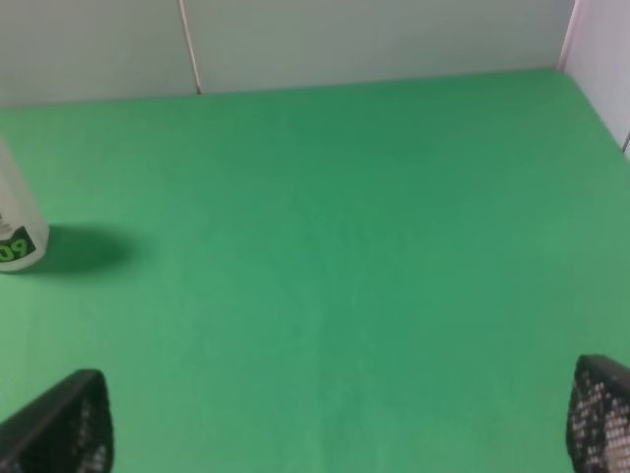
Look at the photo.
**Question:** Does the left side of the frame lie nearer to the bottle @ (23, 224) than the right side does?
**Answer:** Yes.

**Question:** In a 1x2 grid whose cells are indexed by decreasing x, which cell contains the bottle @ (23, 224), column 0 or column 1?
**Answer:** Column 1.

